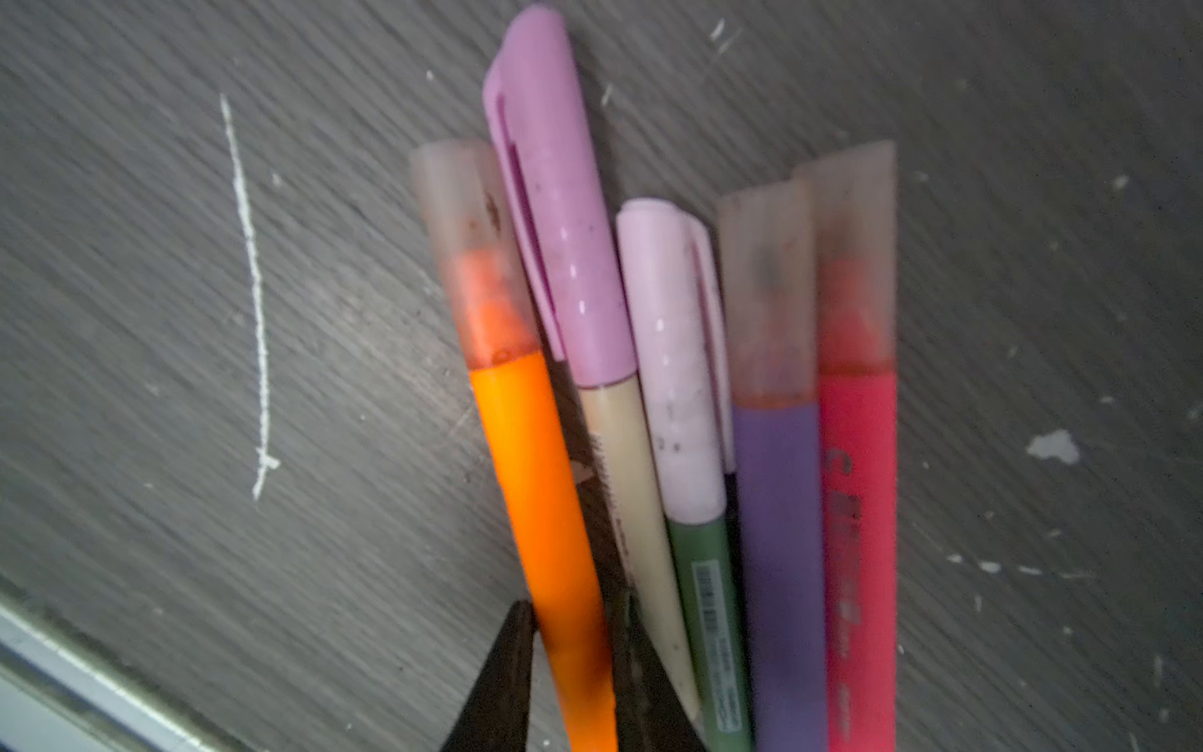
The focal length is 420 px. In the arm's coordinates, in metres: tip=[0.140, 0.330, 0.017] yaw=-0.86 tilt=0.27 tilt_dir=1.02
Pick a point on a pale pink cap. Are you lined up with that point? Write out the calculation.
Pale pink cap: at (677, 358)
Going straight down, the gripper lands at: (571, 621)
Error right in the picture ≈ 0.019 m
Error up in the picture ≈ 0.056 m
Picture right, in the arm's axes = (cos(yaw), sin(yaw)) = (cos(-0.86), sin(-0.86)) = (0.652, -0.758)
Picture up, in the arm's axes = (-sin(yaw), cos(yaw)) = (0.758, 0.652)
Move = error right × picture right + error up × picture up = 0.019 × (0.652, -0.758) + 0.056 × (0.758, 0.652) = (0.055, 0.022) m
New position = tip + move = (0.140, 0.330) + (0.055, 0.022) = (0.195, 0.352) m
Distance to move = √(0.055² + 0.022²) = 0.059 m
Lined up (within 0.02 m)? 0.059 ≥ 0.02, so no
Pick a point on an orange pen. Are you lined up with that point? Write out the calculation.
Orange pen: at (520, 455)
Going straight down, the gripper lands at: (571, 621)
Error right in the picture ≈ -0.009 m
Error up in the picture ≈ 0.039 m
Picture right, in the arm's axes = (cos(yaw), sin(yaw)) = (cos(-0.86), sin(-0.86)) = (0.652, -0.758)
Picture up, in the arm's axes = (-sin(yaw), cos(yaw)) = (0.758, 0.652)
Move = error right × picture right + error up × picture up = -0.009 × (0.652, -0.758) + 0.039 × (0.758, 0.652) = (0.024, 0.032) m
New position = tip + move = (0.140, 0.330) + (0.024, 0.032) = (0.164, 0.362) m
Distance to move = √(0.024² + 0.032²) = 0.040 m
Lined up (within 0.02 m)? 0.040 ≥ 0.02, so no
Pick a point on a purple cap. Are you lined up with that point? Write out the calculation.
Purple cap: at (554, 196)
Going straight down, the gripper lands at: (571, 621)
Error right in the picture ≈ -0.002 m
Error up in the picture ≈ 0.082 m
Picture right, in the arm's axes = (cos(yaw), sin(yaw)) = (cos(-0.86), sin(-0.86)) = (0.652, -0.758)
Picture up, in the arm's axes = (-sin(yaw), cos(yaw)) = (0.758, 0.652)
Move = error right × picture right + error up × picture up = -0.002 × (0.652, -0.758) + 0.082 × (0.758, 0.652) = (0.061, 0.055) m
New position = tip + move = (0.140, 0.330) + (0.061, 0.055) = (0.201, 0.385) m
Distance to move = √(0.061² + 0.055²) = 0.082 m
Lined up (within 0.02 m)? 0.082 ≥ 0.02, so no
